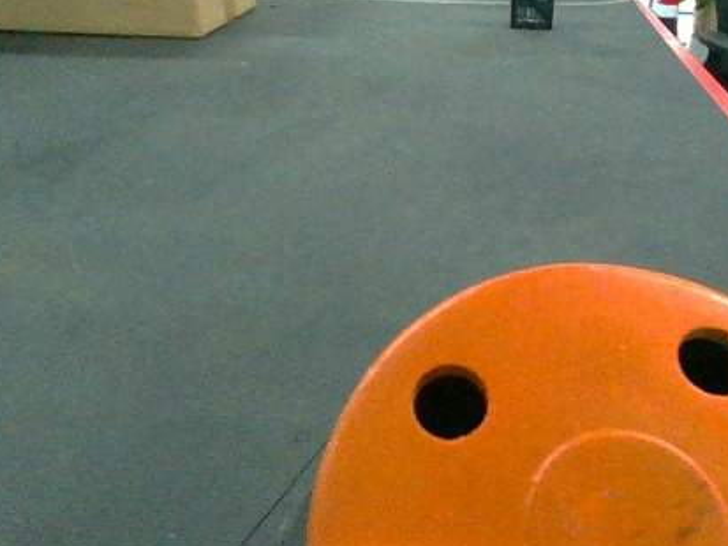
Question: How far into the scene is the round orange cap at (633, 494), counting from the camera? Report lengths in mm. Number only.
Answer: 69

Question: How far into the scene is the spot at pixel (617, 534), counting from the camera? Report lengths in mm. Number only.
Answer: 67

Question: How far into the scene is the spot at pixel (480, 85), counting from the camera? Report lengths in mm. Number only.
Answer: 946

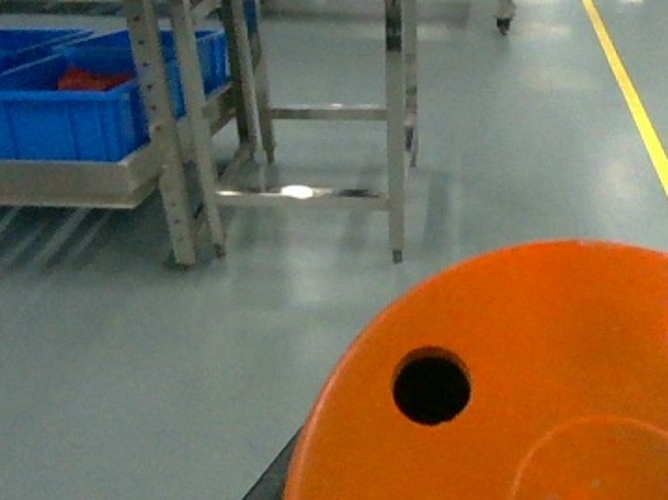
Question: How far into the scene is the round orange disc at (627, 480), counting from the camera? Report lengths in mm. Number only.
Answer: 72

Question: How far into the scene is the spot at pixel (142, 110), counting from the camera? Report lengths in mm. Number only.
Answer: 1793

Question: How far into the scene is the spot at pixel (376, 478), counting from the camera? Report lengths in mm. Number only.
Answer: 76

